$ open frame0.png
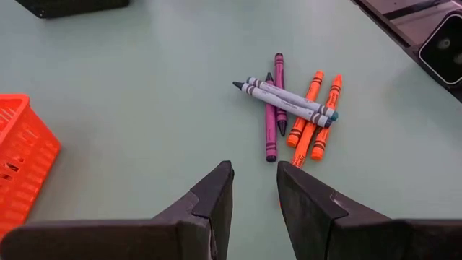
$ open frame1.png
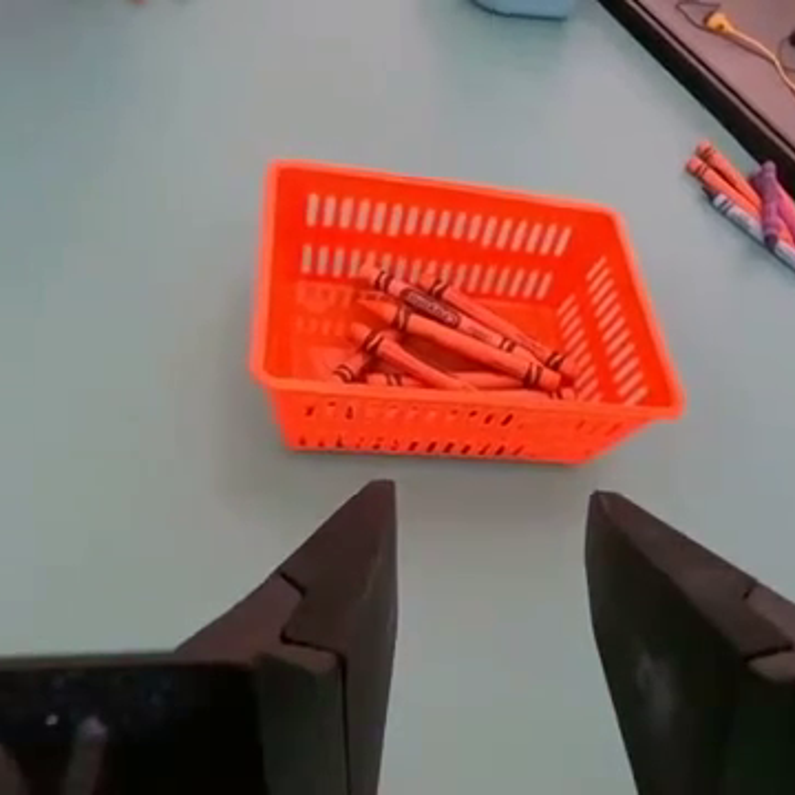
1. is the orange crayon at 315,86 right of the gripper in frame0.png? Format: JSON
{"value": true}
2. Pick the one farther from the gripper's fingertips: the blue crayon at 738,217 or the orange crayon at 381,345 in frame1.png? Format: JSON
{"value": "blue crayon"}
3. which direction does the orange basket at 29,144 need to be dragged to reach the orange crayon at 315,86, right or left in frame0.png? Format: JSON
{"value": "right"}
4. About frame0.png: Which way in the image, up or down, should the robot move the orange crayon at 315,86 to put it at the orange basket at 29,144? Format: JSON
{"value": "down"}
